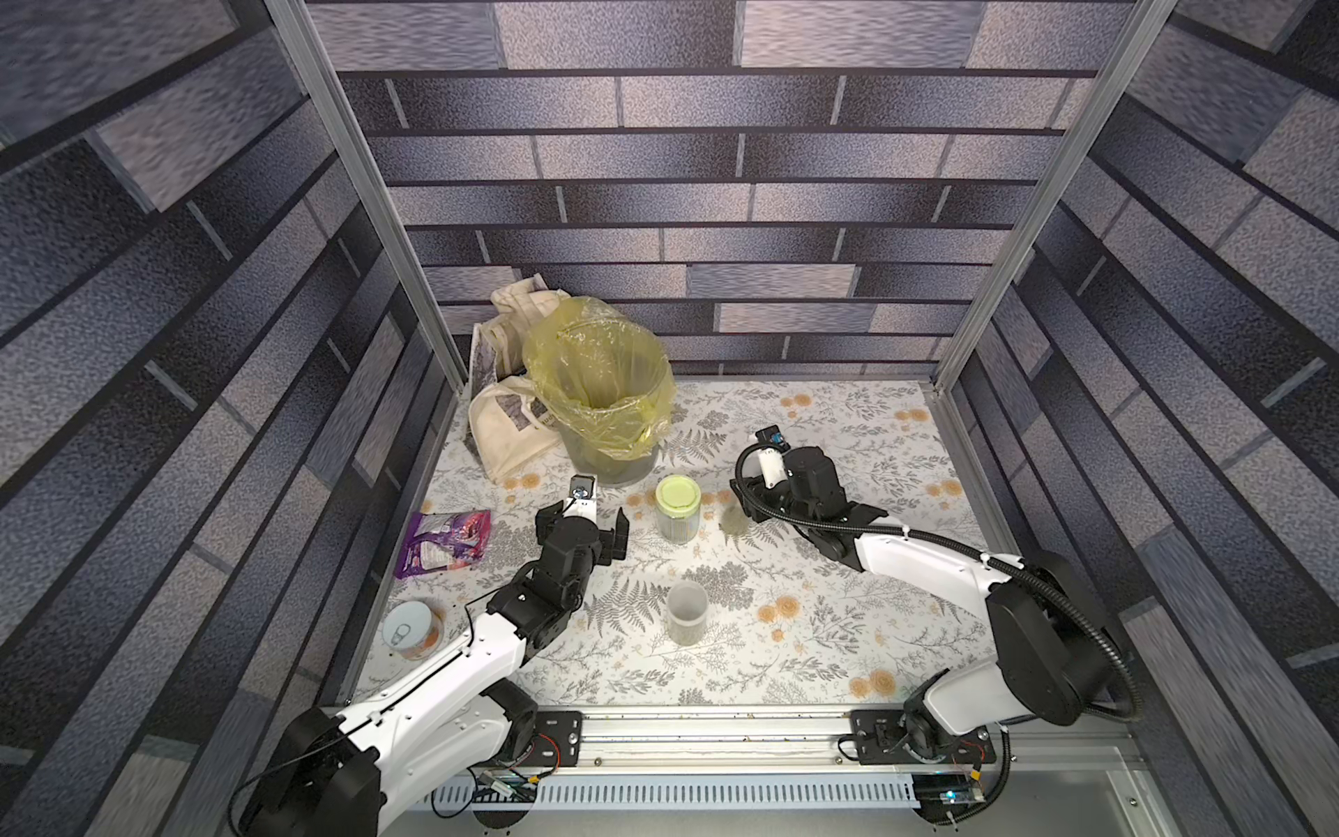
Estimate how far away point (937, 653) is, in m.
0.837
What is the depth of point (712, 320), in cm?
115.5
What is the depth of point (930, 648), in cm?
84.0
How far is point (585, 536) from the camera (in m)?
0.634
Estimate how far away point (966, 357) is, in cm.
118.8
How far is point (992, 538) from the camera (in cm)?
98.3
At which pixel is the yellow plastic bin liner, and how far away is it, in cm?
(600, 374), 102.2 cm
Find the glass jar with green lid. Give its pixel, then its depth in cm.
(680, 496), 87.3 cm
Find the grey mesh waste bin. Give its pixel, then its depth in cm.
(601, 468), 104.2 cm
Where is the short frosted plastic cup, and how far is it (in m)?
(687, 600), 0.766 m
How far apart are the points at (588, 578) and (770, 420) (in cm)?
61.9
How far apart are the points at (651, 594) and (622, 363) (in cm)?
44.3
